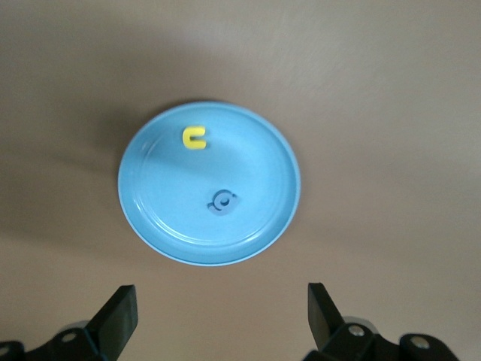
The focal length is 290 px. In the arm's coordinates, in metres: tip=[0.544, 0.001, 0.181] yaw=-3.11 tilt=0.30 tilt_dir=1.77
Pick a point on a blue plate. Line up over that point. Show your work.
Blue plate: at (209, 180)
Where the gripper would land: (222, 170)
Error right in the image ≈ -0.015 m
Error up in the image ≈ -0.012 m
Image right, in the arm's axes = (cos(yaw), sin(yaw)) = (cos(-3.11), sin(-3.11)) = (-1.000, -0.032)
Image up, in the arm's axes = (-sin(yaw), cos(yaw)) = (0.032, -1.000)
Move = error right × image right + error up × image up = -0.015 × (-1.000, -0.032) + (-0.012) × (0.032, -1.000) = (0.015, 0.012) m
Goal = tip + move = (0.544, 0.001) + (0.015, 0.012) = (0.559, 0.013) m
Length of the move = √(0.015² + 0.012²) = 0.019 m
Lined up before moving (within 0.02 m)? 0.019 < 0.02, so yes
